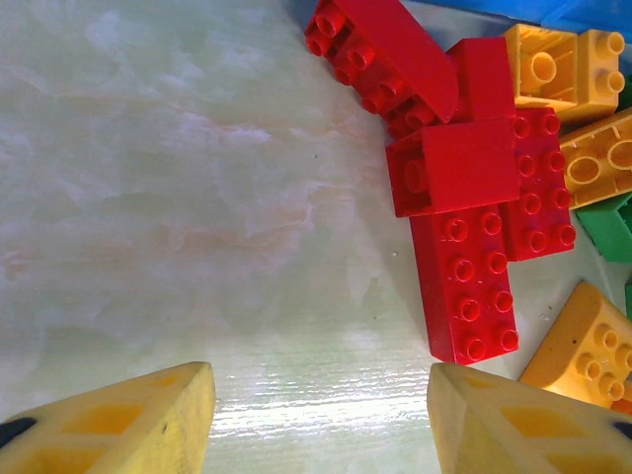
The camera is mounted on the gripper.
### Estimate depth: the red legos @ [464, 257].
Looks like 0.155 m.

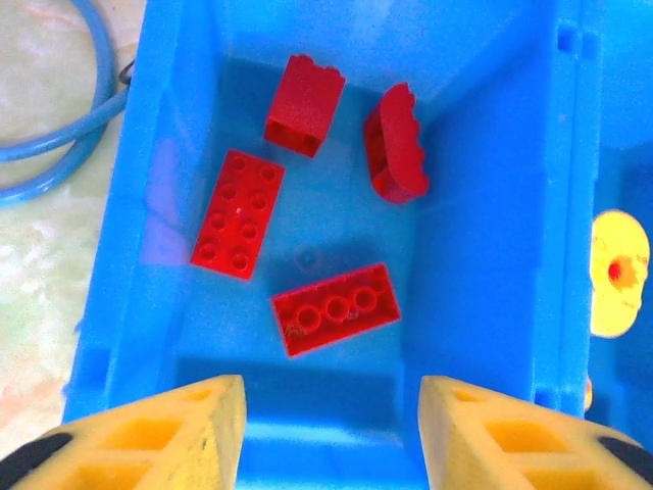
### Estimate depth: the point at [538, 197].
Looks like 0.146 m.

